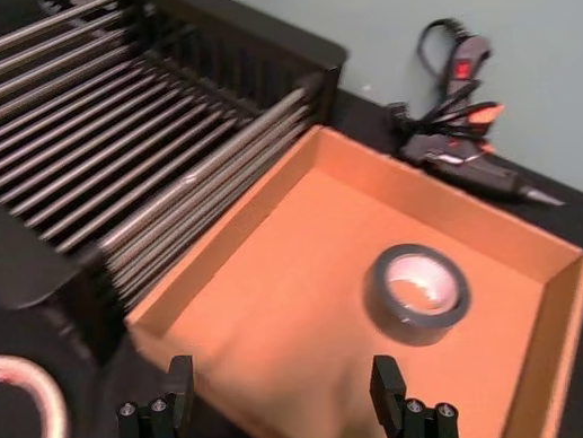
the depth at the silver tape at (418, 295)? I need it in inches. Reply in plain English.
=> The silver tape at (418, 295) sits 11.6 in from the camera.
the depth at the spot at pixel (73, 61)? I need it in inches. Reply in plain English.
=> The spot at pixel (73, 61) sits 14.4 in from the camera.
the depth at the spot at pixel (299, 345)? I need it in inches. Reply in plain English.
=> The spot at pixel (299, 345) sits 10.3 in from the camera.
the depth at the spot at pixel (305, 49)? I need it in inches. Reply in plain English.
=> The spot at pixel (305, 49) sits 12.4 in from the camera.
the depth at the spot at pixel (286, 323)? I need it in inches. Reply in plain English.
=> The spot at pixel (286, 323) sits 10.7 in from the camera.
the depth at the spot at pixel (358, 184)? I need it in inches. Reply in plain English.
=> The spot at pixel (358, 184) sits 13.8 in from the camera.
